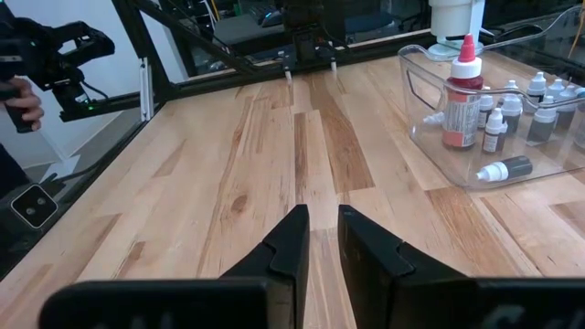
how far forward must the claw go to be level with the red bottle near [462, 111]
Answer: 188 millimetres
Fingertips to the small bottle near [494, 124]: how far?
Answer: 286 millimetres
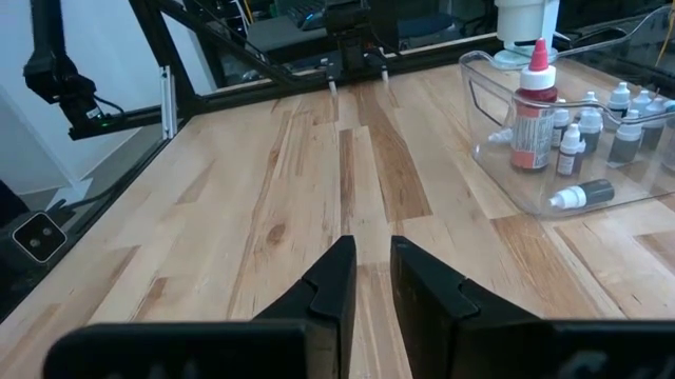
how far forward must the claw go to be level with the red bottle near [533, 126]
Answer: 200 millimetres
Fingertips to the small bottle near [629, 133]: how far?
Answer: 326 millimetres
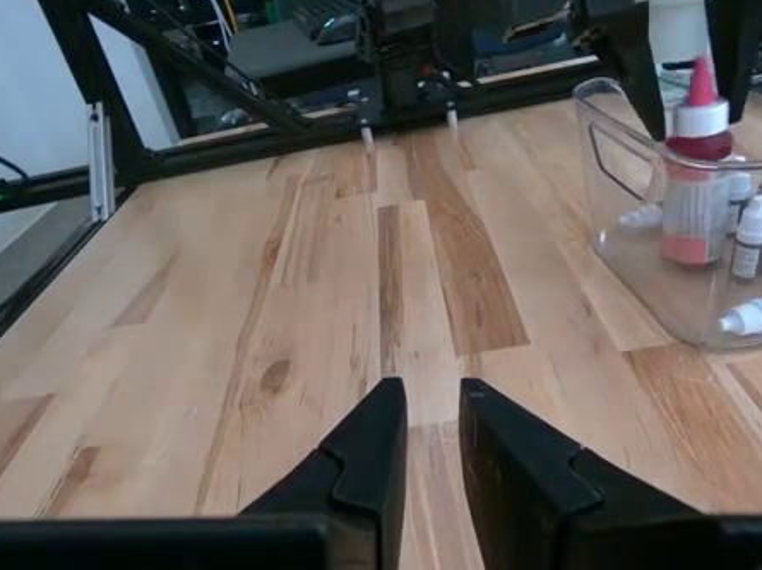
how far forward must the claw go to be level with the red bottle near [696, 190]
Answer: 177 millimetres
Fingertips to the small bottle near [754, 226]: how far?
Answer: 253 millimetres
